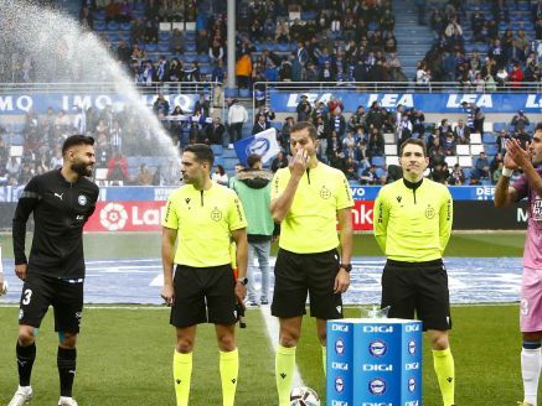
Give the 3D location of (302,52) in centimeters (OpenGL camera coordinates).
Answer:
(98, 472, -4278)

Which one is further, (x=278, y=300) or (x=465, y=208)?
(x=465, y=208)

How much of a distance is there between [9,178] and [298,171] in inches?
1176

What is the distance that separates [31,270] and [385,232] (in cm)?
273

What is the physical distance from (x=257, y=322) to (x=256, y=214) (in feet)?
6.17

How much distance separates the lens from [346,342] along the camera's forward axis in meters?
5.89

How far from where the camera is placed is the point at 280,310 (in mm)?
10011

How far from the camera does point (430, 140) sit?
130ft

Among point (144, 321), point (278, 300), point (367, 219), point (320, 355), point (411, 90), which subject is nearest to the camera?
point (278, 300)

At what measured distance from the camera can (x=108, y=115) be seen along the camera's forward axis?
39797mm

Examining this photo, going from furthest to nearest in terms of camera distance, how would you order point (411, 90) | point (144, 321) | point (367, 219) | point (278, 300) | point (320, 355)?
point (411, 90)
point (367, 219)
point (144, 321)
point (320, 355)
point (278, 300)

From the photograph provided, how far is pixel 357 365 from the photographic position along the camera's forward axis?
230 inches

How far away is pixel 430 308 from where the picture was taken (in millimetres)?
10004

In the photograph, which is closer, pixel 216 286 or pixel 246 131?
pixel 216 286

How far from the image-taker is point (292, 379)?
10169 mm

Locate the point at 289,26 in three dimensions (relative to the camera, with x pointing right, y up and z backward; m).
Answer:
(0.63, 5.89, -45.62)

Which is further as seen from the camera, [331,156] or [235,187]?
[331,156]

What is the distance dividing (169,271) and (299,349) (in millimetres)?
4129

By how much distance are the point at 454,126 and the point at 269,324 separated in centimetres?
2493

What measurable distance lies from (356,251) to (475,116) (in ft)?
42.1

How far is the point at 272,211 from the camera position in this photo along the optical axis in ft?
32.7

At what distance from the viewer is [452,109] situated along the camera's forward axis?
136 ft

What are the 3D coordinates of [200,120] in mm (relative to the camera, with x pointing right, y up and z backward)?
(-2033, 2372, -39341)
